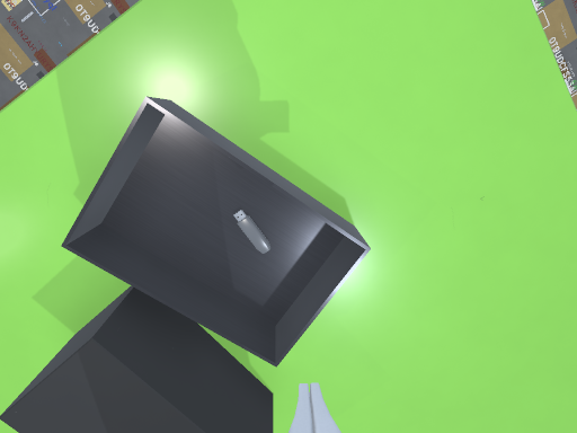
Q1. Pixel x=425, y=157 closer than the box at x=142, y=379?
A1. No.

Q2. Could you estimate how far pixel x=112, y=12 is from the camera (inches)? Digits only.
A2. 40.6

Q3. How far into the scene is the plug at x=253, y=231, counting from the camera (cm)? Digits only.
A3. 28.5

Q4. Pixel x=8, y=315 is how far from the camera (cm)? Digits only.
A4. 30.8

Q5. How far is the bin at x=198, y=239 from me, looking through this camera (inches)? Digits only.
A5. 11.5

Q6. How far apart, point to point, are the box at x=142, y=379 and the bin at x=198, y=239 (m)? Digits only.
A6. 0.109

